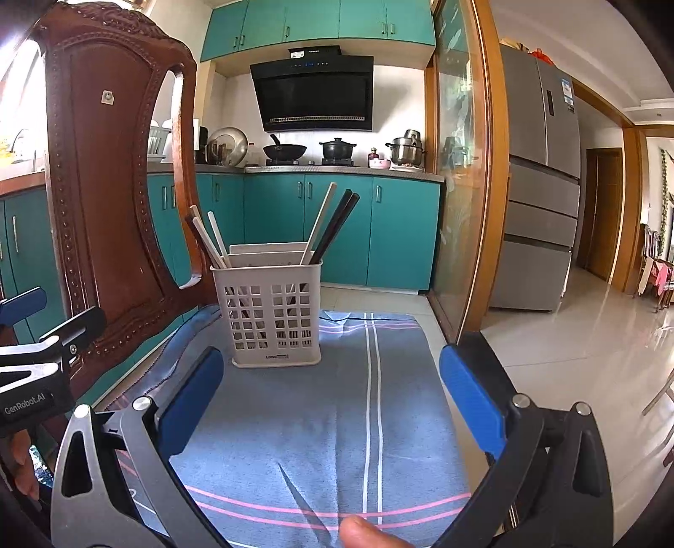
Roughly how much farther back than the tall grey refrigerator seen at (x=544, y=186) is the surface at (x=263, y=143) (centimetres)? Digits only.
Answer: 68
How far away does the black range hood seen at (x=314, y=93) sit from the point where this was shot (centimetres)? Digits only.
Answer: 157
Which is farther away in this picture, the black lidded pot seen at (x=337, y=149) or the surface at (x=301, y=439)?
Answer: black lidded pot seen at (x=337, y=149)
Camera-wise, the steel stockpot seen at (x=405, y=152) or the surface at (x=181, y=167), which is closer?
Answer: surface at (x=181, y=167)
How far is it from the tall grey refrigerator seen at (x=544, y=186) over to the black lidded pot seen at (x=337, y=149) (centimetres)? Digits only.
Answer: 142
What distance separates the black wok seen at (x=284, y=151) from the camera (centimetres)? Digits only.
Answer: 161
